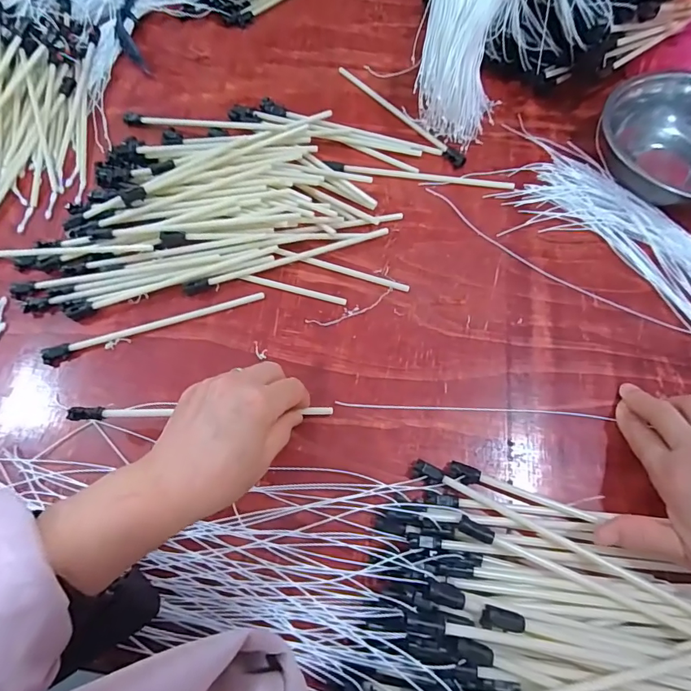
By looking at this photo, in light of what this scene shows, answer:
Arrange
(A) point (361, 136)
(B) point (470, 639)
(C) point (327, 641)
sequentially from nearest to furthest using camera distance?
(B) point (470, 639) < (C) point (327, 641) < (A) point (361, 136)

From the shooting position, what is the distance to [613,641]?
0.273 meters

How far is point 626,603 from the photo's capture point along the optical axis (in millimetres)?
281

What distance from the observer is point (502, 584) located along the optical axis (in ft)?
1.005

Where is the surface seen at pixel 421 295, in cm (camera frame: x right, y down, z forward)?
(7.1, -4.7, 40.9)

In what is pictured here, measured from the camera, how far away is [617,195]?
432 millimetres

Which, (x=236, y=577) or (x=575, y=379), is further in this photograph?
(x=575, y=379)

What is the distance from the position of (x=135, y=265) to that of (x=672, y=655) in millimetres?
505

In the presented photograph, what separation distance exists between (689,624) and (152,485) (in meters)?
0.352

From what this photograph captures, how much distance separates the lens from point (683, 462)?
0.288m

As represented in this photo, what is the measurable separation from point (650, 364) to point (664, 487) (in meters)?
0.125

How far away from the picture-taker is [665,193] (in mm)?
422

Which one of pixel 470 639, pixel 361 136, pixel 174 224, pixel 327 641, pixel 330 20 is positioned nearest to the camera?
pixel 470 639

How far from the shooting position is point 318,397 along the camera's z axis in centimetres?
36.7

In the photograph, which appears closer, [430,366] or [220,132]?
[430,366]

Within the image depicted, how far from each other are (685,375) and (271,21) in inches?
24.54

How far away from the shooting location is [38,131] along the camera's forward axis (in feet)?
1.562

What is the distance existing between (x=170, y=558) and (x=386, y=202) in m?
0.373

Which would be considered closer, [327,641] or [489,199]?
[327,641]

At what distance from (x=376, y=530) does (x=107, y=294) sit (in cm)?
32.0

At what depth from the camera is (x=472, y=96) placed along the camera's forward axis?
1.402 ft

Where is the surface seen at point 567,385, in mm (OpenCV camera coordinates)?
(189, 34, 371)

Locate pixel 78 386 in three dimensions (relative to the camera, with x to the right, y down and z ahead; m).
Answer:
(-0.236, 0.037, 0.384)
